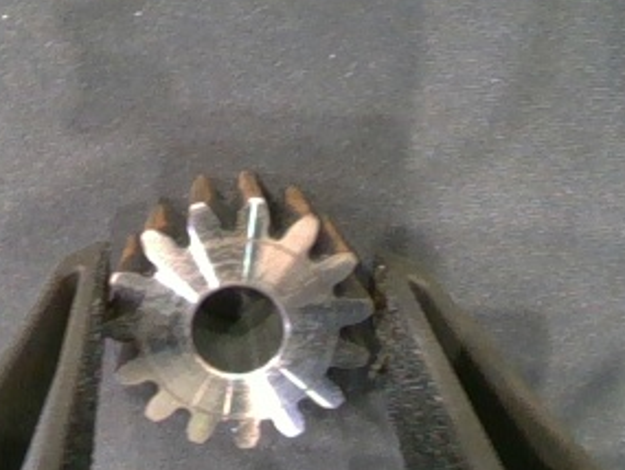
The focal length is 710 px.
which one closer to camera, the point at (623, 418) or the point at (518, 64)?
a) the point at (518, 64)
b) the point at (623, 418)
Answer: a)
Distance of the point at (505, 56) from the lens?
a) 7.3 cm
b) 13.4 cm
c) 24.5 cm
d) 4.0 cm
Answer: b)
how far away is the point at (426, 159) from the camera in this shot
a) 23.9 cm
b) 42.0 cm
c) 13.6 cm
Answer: c)
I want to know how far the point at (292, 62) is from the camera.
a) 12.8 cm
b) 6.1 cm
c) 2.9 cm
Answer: a)
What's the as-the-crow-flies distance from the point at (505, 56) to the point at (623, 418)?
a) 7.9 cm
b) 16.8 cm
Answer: a)
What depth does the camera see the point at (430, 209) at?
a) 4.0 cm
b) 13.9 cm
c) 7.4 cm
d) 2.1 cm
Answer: b)
